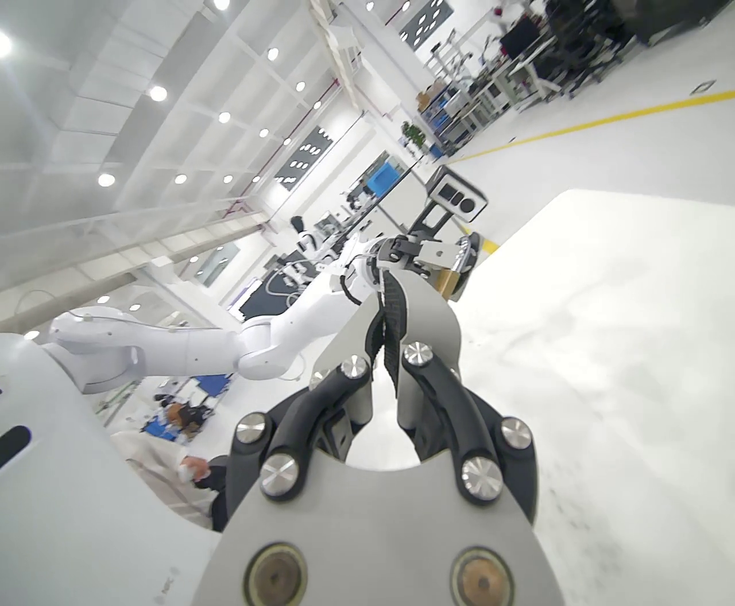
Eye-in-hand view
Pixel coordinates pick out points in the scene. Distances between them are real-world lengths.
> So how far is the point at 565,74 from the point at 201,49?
4.59 m.
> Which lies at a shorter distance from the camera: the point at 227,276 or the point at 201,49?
The point at 201,49.
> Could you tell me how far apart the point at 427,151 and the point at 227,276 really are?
5.33 m.
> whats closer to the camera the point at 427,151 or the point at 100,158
The point at 100,158.
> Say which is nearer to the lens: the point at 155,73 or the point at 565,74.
The point at 155,73.
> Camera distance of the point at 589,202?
0.47 m.
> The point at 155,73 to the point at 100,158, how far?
1.25 m.
